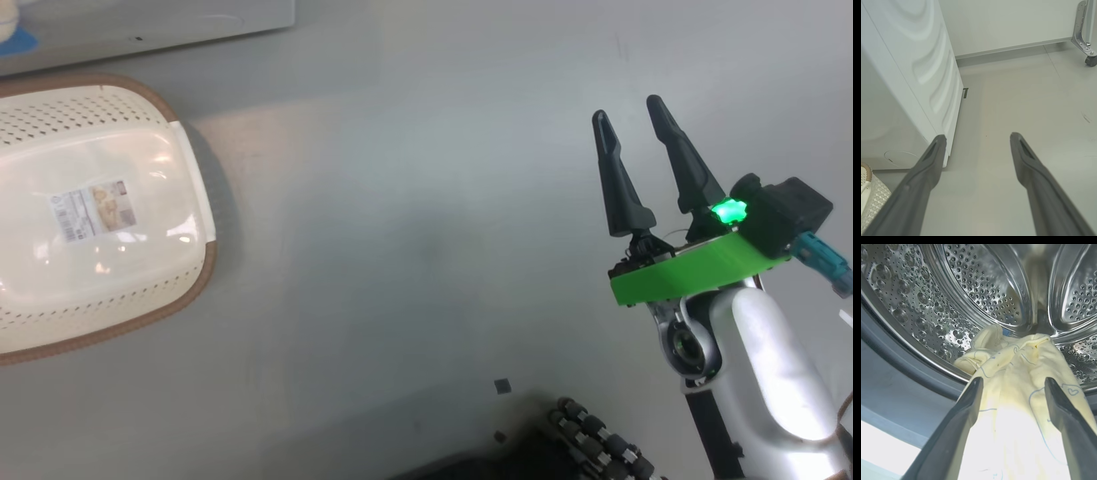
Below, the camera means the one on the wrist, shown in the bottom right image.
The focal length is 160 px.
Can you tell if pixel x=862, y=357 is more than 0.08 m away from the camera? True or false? True
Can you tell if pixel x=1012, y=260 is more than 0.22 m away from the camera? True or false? True
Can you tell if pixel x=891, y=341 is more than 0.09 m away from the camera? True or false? True
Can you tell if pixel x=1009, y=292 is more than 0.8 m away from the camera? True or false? False
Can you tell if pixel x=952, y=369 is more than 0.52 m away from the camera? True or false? False
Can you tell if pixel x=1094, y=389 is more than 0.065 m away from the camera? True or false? True
